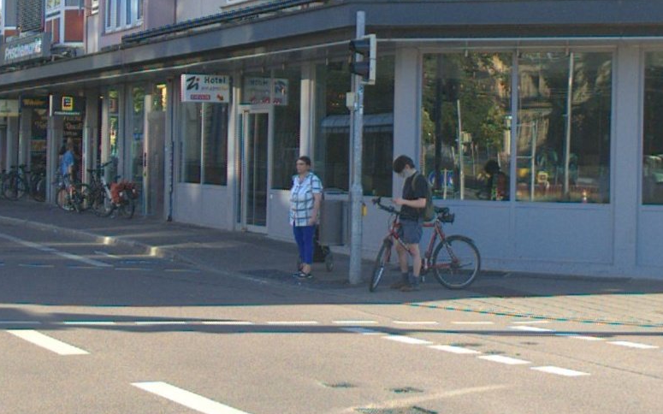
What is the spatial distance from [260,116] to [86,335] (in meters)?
14.5

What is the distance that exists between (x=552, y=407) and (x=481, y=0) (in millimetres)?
10845

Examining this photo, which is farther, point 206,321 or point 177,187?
point 177,187

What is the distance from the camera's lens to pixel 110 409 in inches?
330

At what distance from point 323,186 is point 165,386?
9.89 meters

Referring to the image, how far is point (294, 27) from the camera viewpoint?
21355 mm

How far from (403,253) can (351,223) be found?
0.97 meters

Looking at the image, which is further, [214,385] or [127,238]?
[127,238]

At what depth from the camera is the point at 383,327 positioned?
13268 mm

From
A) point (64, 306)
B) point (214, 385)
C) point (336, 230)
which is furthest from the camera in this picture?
point (336, 230)

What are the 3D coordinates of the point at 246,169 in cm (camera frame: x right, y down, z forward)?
(-160, -67, 2602)

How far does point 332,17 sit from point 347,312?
681 cm

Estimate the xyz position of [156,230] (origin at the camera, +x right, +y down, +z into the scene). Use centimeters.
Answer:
(-331, 42, 2607)

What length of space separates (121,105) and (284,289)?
16120mm

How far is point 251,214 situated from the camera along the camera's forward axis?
2617 cm

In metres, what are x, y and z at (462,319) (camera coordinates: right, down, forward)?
(1.35, 1.11, 14.36)

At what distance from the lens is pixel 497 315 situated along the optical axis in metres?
14.9

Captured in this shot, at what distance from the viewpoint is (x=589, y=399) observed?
9.34m

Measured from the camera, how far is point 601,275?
1913cm

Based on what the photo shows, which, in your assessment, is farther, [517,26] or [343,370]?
[517,26]

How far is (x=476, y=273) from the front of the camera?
59.1ft

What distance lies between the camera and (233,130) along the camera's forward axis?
87.1 feet

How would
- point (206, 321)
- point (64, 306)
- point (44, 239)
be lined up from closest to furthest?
1. point (206, 321)
2. point (64, 306)
3. point (44, 239)
